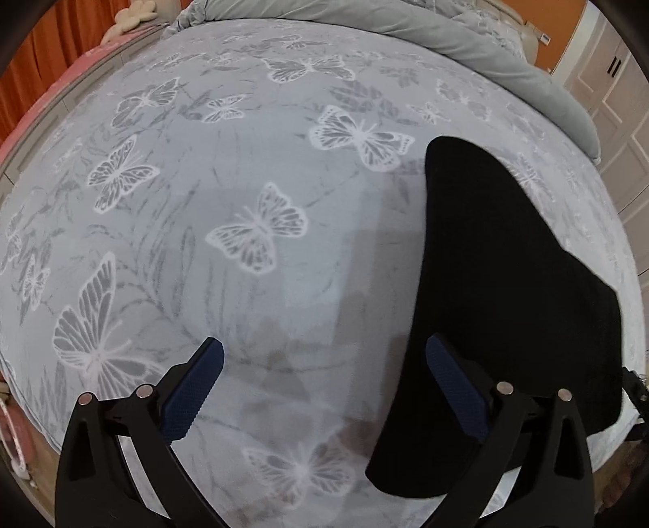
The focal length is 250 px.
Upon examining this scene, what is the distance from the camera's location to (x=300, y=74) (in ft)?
0.975

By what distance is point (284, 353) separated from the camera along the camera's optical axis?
14.8cm

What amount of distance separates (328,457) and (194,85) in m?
0.465

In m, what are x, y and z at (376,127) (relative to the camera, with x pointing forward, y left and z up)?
(0.252, -0.062, 0.156)

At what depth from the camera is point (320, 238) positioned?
0.184 m

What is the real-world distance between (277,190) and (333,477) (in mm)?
218

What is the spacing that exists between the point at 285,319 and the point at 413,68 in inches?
21.04

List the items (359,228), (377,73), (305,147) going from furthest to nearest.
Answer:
(377,73), (305,147), (359,228)

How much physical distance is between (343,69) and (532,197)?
0.354 metres

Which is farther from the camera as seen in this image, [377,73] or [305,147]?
[377,73]

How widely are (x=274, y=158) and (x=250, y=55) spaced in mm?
324

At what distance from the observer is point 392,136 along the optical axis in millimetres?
248

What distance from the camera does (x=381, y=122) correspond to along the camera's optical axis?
0.848 feet

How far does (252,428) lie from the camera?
125mm

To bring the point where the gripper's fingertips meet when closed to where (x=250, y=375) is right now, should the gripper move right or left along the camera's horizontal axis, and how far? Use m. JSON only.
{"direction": "left", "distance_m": 0.045}

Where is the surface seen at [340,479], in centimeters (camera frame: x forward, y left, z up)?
(11.6, -1.2, -13.8)

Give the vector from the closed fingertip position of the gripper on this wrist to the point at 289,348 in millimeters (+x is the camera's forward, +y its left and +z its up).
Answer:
(19, 20, -18)

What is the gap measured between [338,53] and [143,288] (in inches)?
19.81

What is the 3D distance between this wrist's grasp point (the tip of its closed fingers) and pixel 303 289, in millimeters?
42

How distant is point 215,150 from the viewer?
212 millimetres

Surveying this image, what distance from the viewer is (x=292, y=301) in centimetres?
16.3

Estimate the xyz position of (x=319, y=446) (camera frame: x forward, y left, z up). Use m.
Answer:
(0.125, 0.002, -0.113)

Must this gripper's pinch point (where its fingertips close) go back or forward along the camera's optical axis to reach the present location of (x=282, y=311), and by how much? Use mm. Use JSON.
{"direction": "forward", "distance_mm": 29}

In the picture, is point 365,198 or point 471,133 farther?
point 471,133

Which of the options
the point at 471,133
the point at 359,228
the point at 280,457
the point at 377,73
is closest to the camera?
the point at 280,457

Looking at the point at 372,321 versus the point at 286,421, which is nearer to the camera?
the point at 286,421

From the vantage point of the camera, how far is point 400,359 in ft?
0.506
